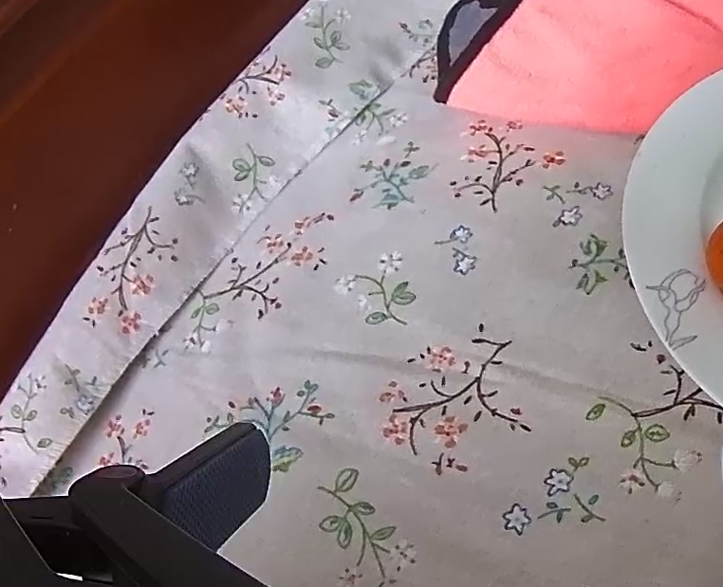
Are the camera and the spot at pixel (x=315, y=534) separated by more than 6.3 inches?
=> Yes
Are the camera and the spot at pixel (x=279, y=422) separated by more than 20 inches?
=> No
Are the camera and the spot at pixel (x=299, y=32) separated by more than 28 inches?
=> No
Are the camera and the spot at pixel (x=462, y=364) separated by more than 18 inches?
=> No
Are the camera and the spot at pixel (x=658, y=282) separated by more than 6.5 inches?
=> Yes
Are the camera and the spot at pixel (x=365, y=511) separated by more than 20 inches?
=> No
